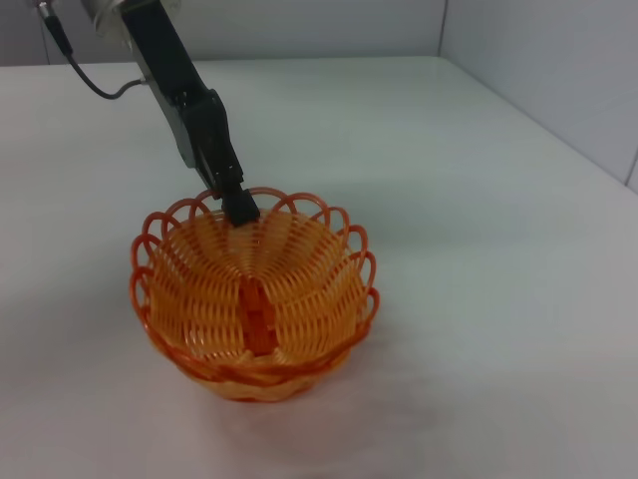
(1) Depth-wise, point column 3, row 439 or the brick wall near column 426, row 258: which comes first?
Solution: No brick wall in view, so I can't say.
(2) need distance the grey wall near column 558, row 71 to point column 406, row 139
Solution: 0.162 m
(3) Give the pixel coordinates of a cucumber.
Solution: I can't spot any cucumber.
